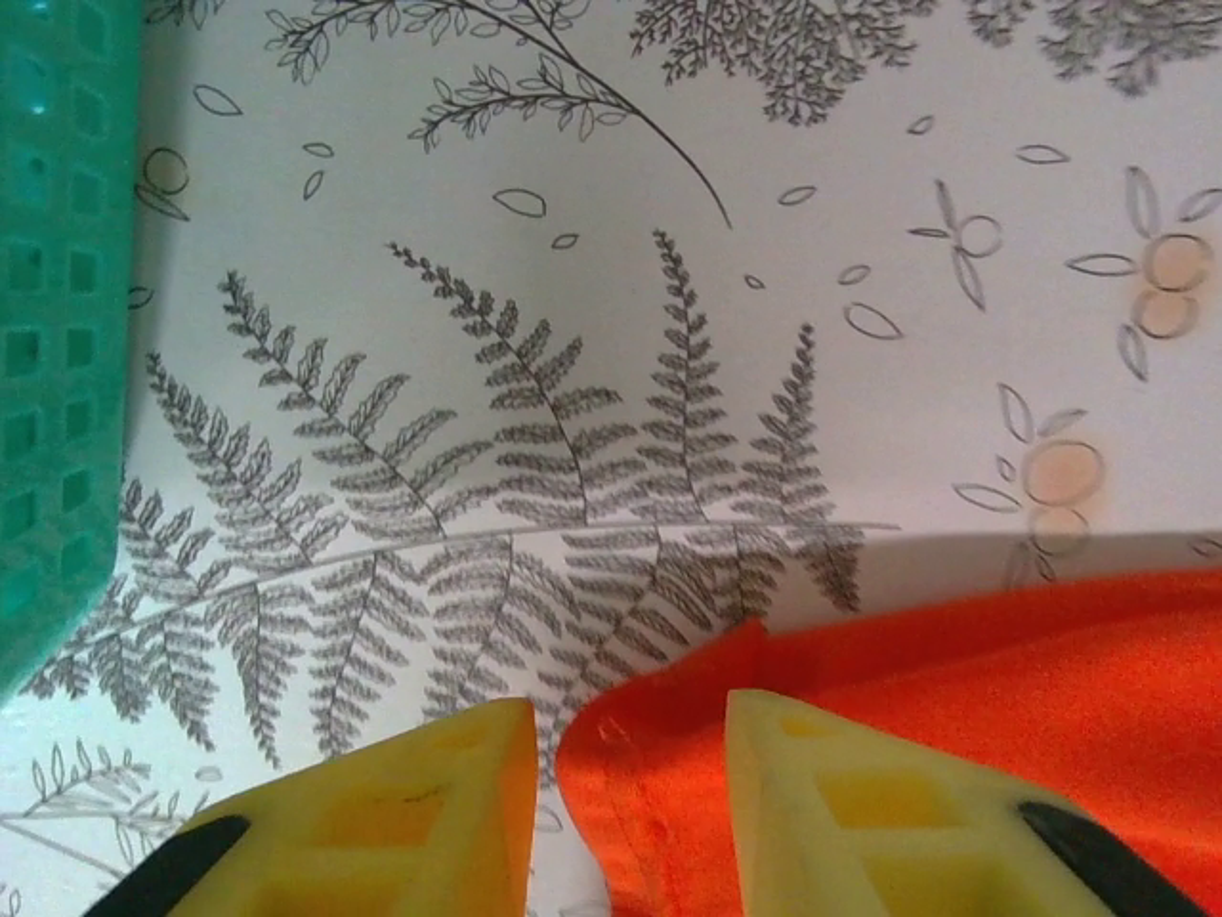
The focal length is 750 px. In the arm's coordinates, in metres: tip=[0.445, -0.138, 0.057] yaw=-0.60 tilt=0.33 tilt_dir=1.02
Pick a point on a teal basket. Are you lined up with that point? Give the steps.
Teal basket: pixel (69, 52)
Spot straight below the gripper: (633, 629)
Offset right in the image ≈ -0.075 m
Offset up in the image ≈ 0.090 m
Image right, in the arm's axes = (cos(yaw), sin(yaw)) = (cos(-0.60), sin(-0.60)) = (0.825, -0.565)
Image up, in the arm's axes = (-sin(yaw), cos(yaw)) = (0.565, 0.825)
Move = offset right × image right + offset up × image up = -0.075 × (0.825, -0.565) + 0.090 × (0.565, 0.825) = (-0.011, 0.117) m
Goal = tip + move = (0.445, -0.138) + (-0.011, 0.117) = (0.434, -0.021) m
Length of the move = √((-0.011)² + 0.117²) = 0.118 m
Lined up (within 0.02 m)? 0.118 ≥ 0.02, so no
